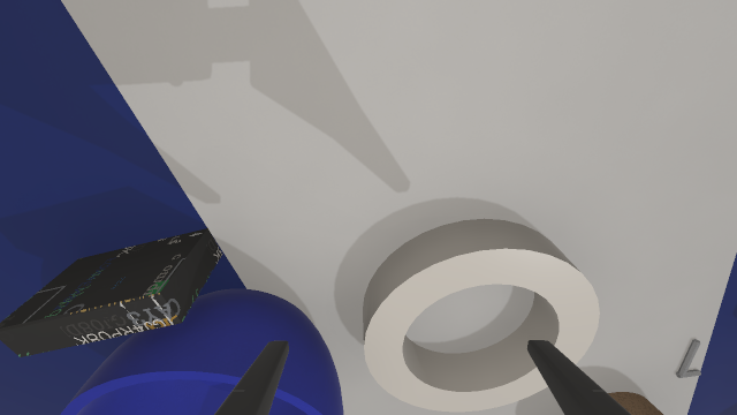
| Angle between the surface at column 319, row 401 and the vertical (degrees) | 0 |
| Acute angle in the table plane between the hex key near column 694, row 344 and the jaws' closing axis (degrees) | 82 |
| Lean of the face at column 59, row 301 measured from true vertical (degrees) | 0 |
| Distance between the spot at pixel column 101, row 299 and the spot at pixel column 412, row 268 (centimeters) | 11.7 |
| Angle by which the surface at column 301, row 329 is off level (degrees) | 72 |
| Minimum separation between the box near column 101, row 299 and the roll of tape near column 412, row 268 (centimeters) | 7.3 |
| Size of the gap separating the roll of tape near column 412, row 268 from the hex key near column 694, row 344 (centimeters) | 9.3 |
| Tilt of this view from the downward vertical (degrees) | 28 |
